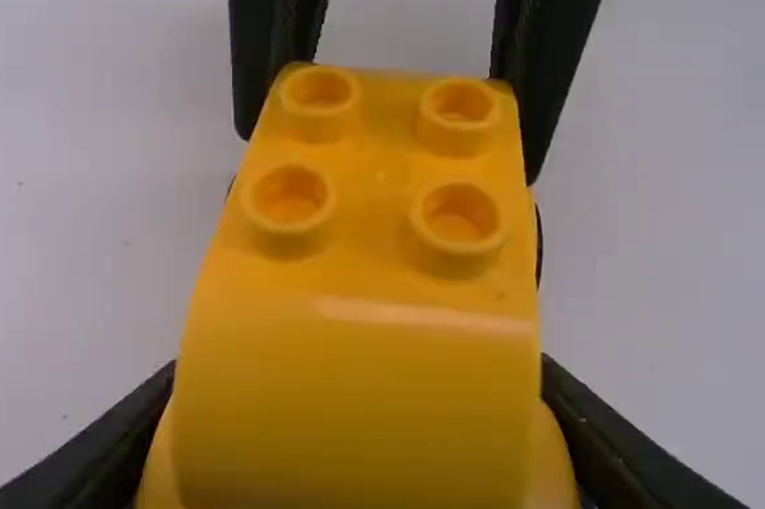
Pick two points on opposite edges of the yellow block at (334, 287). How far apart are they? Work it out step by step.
Physical size ≈ 3.6 cm
Edges: (195, 287), (534, 287)
Apparent size = 534 - 195 = 339 px
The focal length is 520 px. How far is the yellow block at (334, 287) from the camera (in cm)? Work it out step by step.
Depth = focal length · physical size / apparent size = 520 · 3.6 / 339 = 5.5 cm
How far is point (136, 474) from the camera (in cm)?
6.7
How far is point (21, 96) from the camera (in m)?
0.156
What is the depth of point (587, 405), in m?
0.071
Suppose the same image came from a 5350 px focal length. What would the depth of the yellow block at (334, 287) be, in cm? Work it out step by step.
Depth = focal length · physical size / apparent size = 5350 · 3.6 / 339 = 56.8 cm
